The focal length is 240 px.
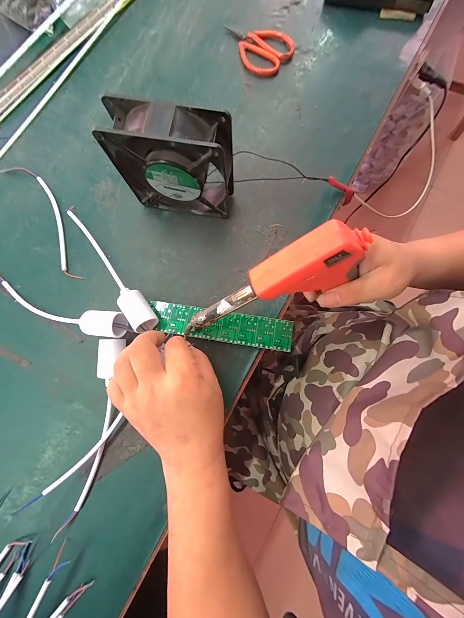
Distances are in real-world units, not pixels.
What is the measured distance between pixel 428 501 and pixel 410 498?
1.1 cm

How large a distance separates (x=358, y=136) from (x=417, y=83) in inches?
8.37

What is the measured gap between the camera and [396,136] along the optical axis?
0.888m

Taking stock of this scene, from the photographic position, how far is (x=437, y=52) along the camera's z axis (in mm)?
727

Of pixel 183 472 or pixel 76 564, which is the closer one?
pixel 183 472

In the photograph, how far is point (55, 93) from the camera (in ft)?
1.221

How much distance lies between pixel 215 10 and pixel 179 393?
23.17 inches

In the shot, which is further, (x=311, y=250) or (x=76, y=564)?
(x=76, y=564)

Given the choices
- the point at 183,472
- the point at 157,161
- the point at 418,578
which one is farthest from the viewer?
the point at 157,161

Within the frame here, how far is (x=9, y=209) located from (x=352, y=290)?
1.471 feet

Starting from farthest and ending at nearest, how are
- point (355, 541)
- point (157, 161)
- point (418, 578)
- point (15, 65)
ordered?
1. point (15, 65)
2. point (157, 161)
3. point (355, 541)
4. point (418, 578)

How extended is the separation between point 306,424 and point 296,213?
10.59 inches

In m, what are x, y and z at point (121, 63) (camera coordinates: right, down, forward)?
(-0.174, -0.389, 0.378)

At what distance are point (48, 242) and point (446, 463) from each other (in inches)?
18.26

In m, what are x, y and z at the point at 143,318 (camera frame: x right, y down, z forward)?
(-0.096, 0.010, 0.258)

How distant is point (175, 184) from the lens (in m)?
0.266

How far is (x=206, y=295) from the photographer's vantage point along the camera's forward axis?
304 millimetres

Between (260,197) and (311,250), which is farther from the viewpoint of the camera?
(260,197)

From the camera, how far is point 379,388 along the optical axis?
19.8 centimetres

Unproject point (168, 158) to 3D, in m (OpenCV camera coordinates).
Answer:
(-0.062, -0.148, 0.234)

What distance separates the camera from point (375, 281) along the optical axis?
0.222m

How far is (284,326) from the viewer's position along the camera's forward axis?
0.916 ft

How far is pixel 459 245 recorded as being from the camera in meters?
0.263
